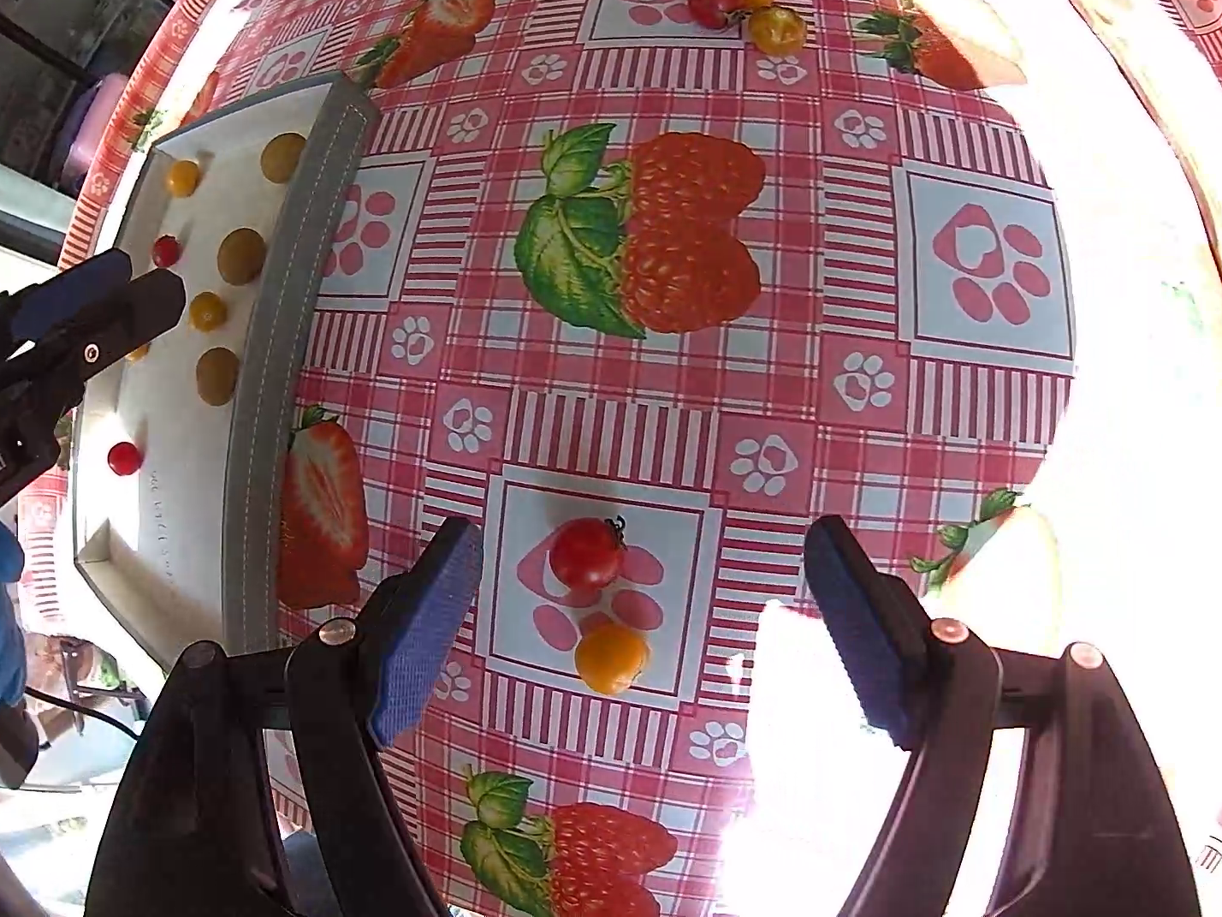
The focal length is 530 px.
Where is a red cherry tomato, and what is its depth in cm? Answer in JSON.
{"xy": [585, 551], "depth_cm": 14.4}
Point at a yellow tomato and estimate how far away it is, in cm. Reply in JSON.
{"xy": [609, 656], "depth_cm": 13.7}
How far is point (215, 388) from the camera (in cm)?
17.4
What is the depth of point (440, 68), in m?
0.203
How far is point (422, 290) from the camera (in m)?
0.184
